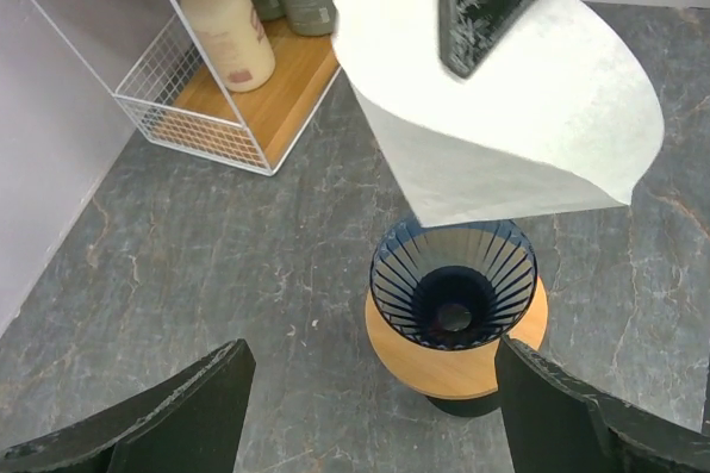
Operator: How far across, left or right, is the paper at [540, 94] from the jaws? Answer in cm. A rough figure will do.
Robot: right: 6 cm
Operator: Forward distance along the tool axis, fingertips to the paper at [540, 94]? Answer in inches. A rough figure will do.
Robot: 3 in
